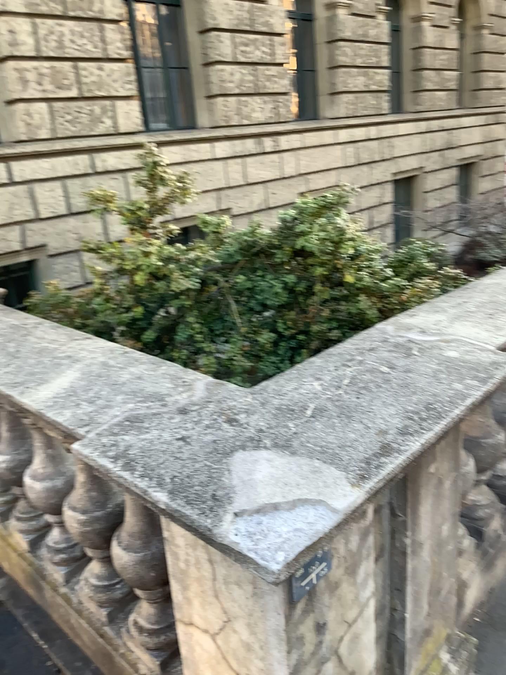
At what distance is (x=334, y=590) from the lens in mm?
1098

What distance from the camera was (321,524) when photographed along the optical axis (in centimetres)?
84

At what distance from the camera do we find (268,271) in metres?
3.00

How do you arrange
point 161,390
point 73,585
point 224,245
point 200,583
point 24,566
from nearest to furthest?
point 200,583, point 161,390, point 73,585, point 24,566, point 224,245

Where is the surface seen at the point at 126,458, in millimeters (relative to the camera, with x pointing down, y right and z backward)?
(236, -230, -1029)

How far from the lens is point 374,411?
1114mm

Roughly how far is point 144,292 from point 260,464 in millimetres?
1989

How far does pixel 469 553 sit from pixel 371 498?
0.97 m

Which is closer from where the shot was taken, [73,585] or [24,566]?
[73,585]

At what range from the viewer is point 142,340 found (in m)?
2.78

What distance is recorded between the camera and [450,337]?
146 centimetres

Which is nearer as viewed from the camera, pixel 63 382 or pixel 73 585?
pixel 63 382

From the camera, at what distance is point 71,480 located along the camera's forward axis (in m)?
1.88

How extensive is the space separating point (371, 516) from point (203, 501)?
18.3 inches

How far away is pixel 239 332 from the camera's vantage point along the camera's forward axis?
9.25ft

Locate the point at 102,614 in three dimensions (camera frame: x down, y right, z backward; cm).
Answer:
(91, -48, -180)

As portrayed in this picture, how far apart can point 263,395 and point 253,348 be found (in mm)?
1626

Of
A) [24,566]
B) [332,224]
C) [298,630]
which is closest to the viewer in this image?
[298,630]

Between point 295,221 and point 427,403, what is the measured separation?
1.77 meters

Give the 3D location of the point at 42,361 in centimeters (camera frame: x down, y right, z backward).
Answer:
(8, -57, -151)

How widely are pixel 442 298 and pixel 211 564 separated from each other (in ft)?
3.87

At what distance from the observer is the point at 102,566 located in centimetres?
188
